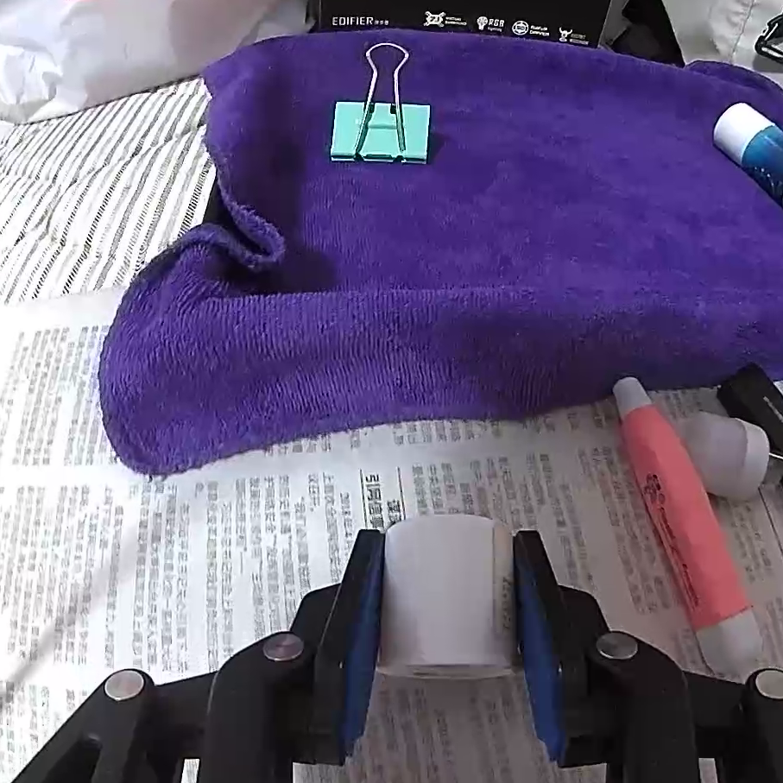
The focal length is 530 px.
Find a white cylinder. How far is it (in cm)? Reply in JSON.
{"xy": [443, 603], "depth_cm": 9.6}
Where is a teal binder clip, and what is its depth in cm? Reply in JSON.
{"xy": [382, 129], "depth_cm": 20.1}
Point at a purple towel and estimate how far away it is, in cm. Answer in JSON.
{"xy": [508, 227], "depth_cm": 19.2}
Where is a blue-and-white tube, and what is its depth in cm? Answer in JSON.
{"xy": [775, 162], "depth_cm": 22.5}
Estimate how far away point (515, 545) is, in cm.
11.2
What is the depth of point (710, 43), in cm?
28.5
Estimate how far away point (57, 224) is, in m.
0.183
